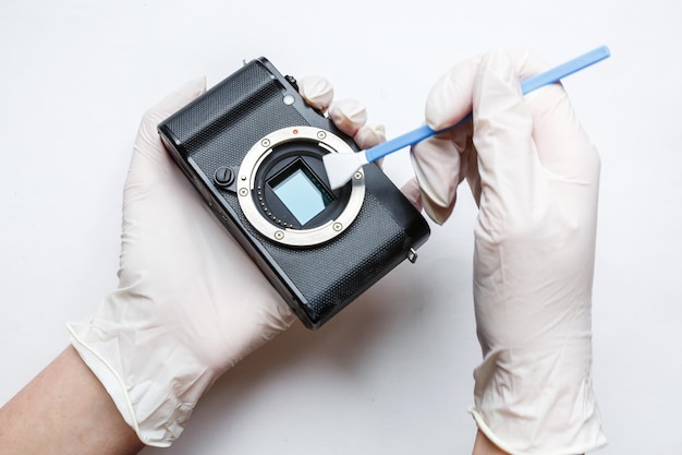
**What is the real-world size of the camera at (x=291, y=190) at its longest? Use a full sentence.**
The longest side of the camera at (x=291, y=190) is approximately 12.1cm.

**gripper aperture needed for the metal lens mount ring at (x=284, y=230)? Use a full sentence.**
The width across the metal lens mount ring at (x=284, y=230) works out to 5.9cm.

